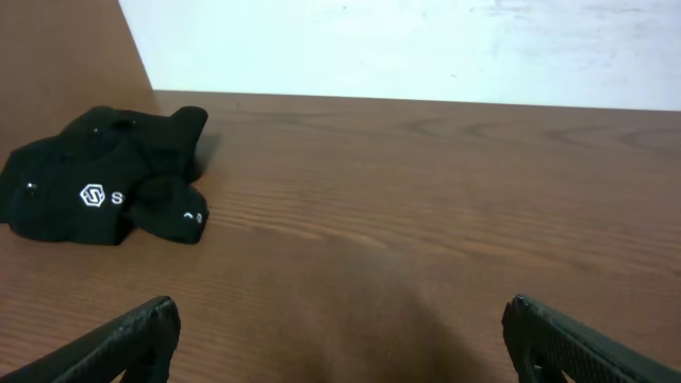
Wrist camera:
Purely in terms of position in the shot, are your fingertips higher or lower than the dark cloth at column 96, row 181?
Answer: lower
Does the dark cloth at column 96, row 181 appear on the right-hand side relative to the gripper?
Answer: no
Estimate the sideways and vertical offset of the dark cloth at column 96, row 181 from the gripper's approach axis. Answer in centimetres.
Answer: left by 24.7cm, down by 6.9cm
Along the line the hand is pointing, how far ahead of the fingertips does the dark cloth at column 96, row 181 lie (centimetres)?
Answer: 24.1cm
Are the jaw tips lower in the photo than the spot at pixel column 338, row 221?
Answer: yes
